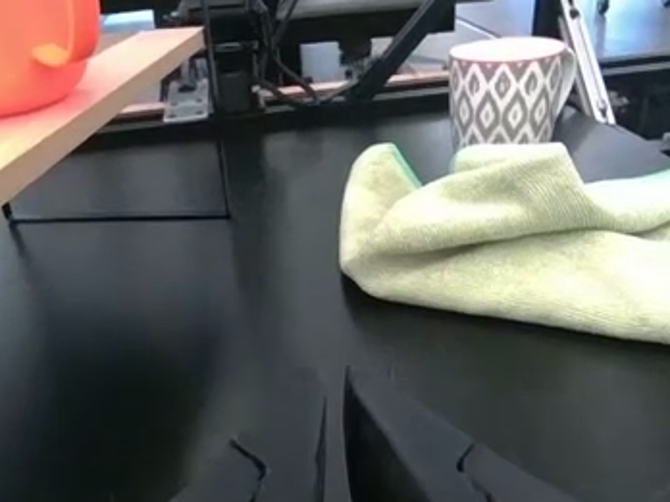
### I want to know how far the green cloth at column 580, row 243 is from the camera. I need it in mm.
Close to 377 millimeters.

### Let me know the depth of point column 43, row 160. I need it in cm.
I'd say 24.4 centimeters.

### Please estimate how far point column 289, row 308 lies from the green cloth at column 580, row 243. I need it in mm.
Best guess: 175 millimeters.

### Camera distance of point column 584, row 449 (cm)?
It's roughly 28.3 centimeters from the lens.

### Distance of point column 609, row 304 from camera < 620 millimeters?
yes

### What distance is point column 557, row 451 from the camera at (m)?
0.282 meters, roughly.

